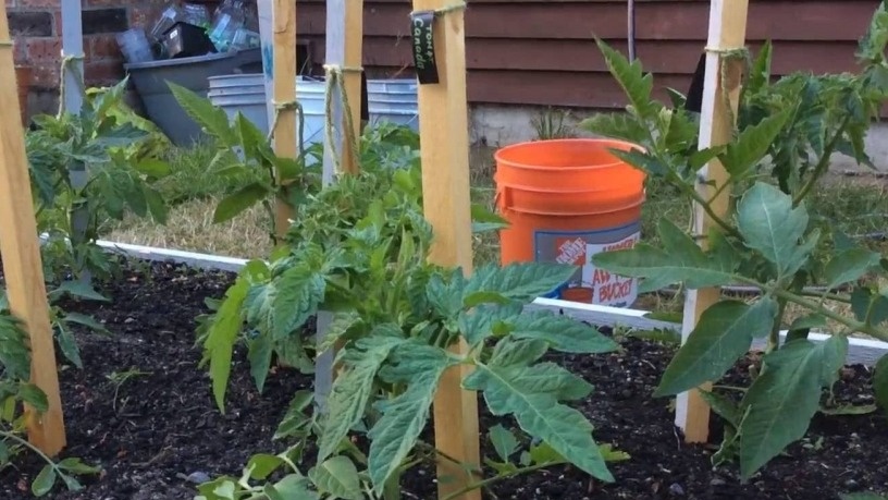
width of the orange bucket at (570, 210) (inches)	12.8
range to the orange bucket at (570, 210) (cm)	316.6
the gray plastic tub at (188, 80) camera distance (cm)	496.5
